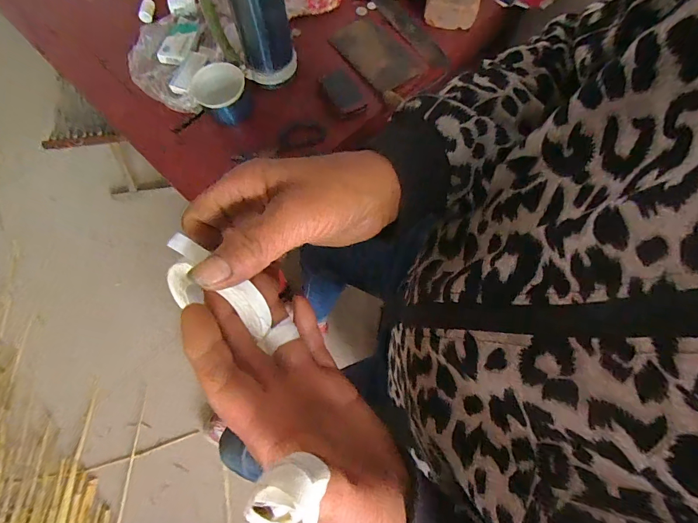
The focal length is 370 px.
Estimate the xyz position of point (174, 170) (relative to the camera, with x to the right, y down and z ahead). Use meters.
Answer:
(-0.332, -0.173, 0.711)

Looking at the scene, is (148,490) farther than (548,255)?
Yes

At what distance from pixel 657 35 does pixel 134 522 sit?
1.382 m

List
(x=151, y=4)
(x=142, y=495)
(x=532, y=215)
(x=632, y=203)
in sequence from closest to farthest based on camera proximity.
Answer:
(x=632, y=203) → (x=532, y=215) → (x=151, y=4) → (x=142, y=495)

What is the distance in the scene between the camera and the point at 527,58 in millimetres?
277

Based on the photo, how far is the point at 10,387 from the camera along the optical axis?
46.93 inches

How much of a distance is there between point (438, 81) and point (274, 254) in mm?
715

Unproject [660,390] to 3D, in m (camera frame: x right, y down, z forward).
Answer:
(0.115, 0.048, 0.138)

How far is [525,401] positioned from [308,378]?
113mm

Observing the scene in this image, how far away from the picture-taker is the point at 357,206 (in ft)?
0.673

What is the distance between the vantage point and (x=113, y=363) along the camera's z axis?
1151 millimetres

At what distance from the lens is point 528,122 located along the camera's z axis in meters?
0.259

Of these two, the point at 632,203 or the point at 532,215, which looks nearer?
the point at 632,203

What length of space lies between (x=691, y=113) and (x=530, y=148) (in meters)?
0.078

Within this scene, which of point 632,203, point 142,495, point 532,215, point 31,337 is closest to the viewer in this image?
point 632,203

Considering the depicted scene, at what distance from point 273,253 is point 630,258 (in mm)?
157

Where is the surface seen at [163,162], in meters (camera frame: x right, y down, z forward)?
(-0.355, -0.190, 0.717)

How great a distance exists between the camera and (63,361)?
1.183 meters

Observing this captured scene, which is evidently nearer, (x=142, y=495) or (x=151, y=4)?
(x=151, y=4)

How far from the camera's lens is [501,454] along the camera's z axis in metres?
0.188

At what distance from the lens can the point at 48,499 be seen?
3.530 feet

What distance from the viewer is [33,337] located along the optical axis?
4.074 ft

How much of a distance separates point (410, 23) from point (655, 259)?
2.846 feet
